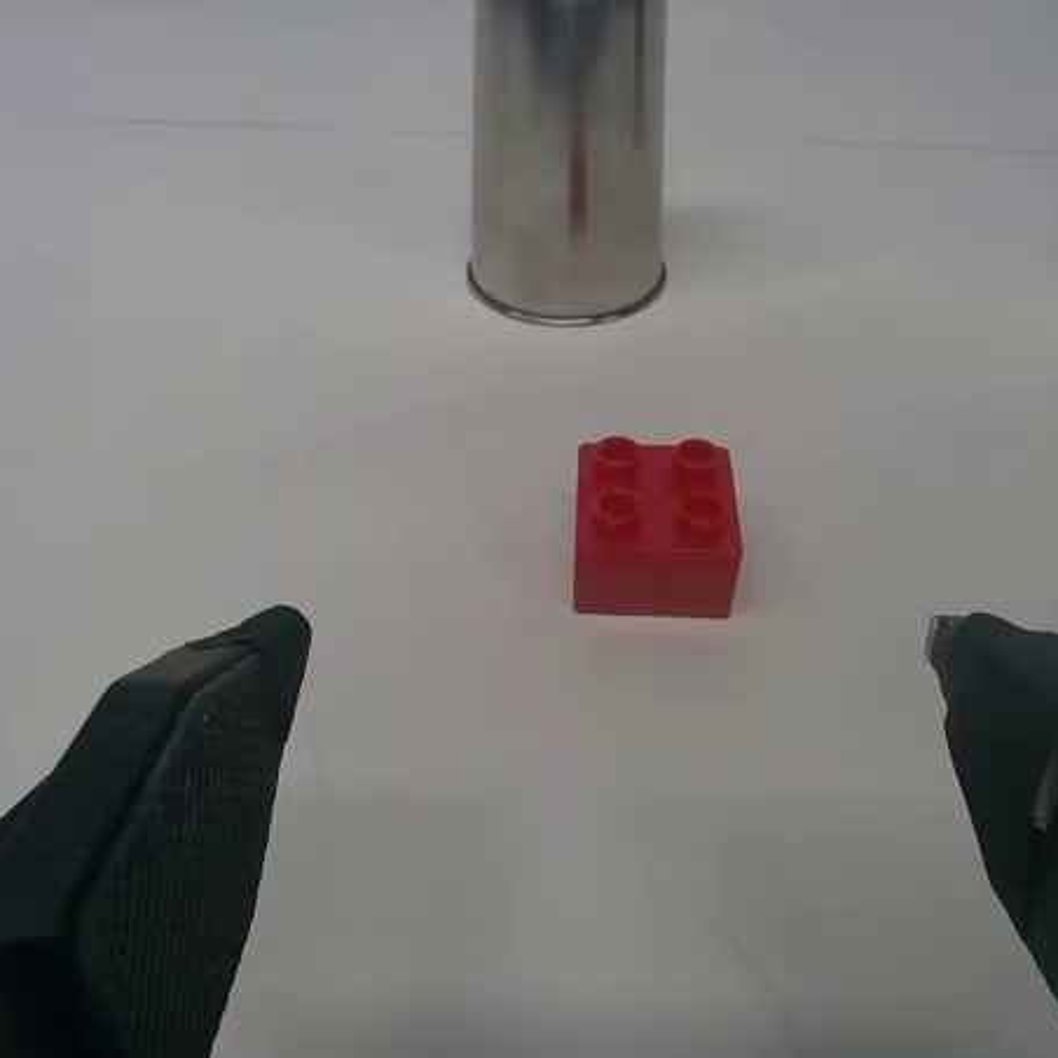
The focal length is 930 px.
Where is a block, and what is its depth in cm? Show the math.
Position in the image: (658, 504)
Edges: (656, 614), (661, 445)
Size in the image = √((661 − 656)² + (614 − 445)²) = 169 px
Physical size ≈ 3.3 cm
Depth = focal length × physical size / size in the image = 930 × 3.3 / 169 = 18.2 cm
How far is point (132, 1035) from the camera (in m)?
0.062
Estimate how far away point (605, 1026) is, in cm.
12.1
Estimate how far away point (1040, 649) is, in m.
0.083
